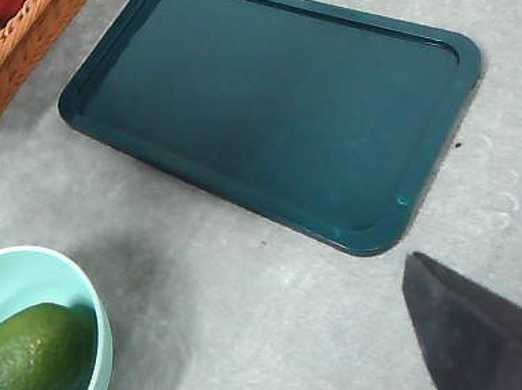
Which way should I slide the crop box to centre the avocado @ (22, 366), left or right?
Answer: left
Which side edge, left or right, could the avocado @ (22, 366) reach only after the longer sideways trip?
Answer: right
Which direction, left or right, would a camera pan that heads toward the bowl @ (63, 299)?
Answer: left
